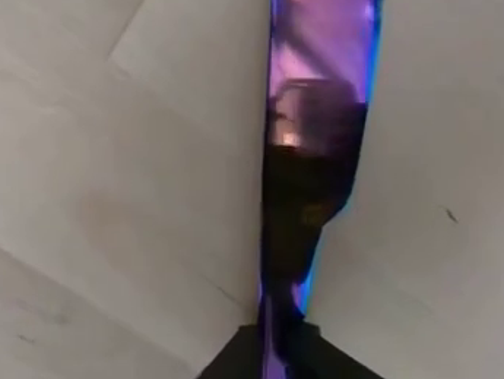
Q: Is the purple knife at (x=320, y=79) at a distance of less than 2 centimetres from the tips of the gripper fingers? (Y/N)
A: N.
